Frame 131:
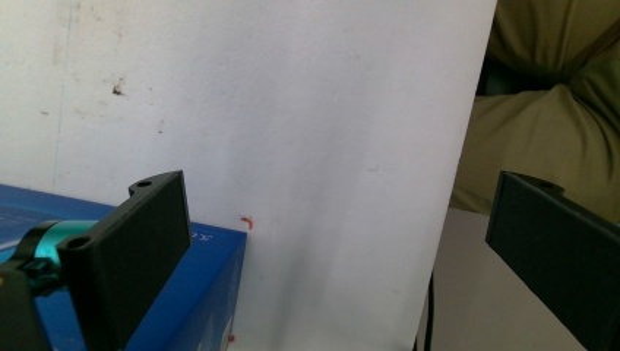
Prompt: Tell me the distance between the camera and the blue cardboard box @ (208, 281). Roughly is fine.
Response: 17 cm

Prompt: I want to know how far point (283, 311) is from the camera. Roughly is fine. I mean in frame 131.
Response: 25 cm

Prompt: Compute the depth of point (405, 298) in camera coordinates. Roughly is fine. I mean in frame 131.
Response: 24 cm

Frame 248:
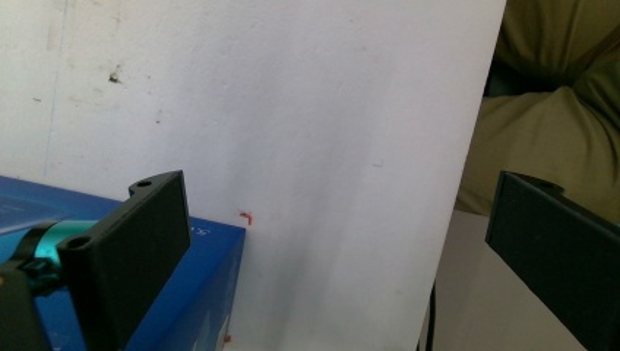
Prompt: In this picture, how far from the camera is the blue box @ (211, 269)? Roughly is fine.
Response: 17 cm

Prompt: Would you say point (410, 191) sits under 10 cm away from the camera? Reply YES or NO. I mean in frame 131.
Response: NO

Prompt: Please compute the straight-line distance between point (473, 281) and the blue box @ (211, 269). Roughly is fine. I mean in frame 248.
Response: 81 cm

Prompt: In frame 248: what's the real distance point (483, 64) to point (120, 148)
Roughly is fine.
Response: 26 cm

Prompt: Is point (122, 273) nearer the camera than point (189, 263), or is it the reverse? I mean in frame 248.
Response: Point (122, 273)

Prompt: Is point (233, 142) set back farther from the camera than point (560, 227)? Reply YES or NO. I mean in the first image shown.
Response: YES

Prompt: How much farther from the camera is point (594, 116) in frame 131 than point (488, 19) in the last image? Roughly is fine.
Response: 13 cm

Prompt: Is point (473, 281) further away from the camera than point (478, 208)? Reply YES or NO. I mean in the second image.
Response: YES

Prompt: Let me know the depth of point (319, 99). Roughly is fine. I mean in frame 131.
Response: 23 cm

